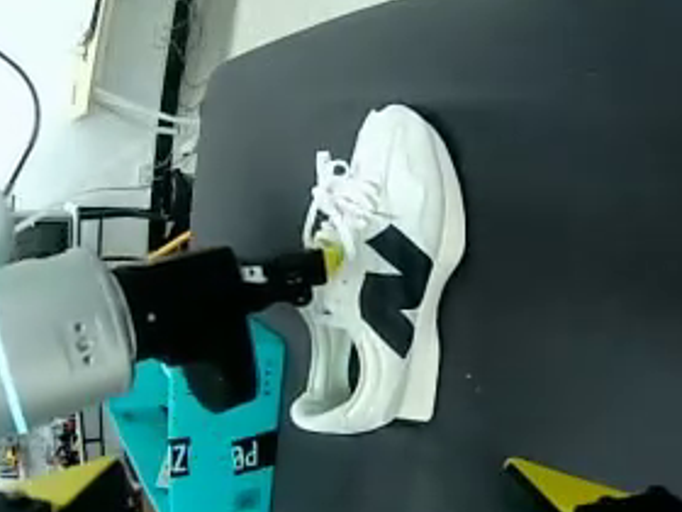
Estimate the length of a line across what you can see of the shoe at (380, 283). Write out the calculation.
Actual size ≈ 27.8 cm
Opposite edges: (369, 429), (395, 106)
Size in pixels = √((395 − 369)² + (429 − 106)²) = 324 px
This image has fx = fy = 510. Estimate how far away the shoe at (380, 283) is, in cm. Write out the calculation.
Depth = focal length × actual size ÷ size in pixels = 510 × 27.8 ÷ 324 = 43.8 cm
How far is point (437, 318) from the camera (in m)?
0.446
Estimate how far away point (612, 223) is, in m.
0.304
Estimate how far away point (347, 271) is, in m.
0.409
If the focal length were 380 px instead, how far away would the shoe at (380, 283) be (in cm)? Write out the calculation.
Depth = focal length × actual size ÷ size in pixels = 380 × 27.8 ÷ 324 = 32.6 cm
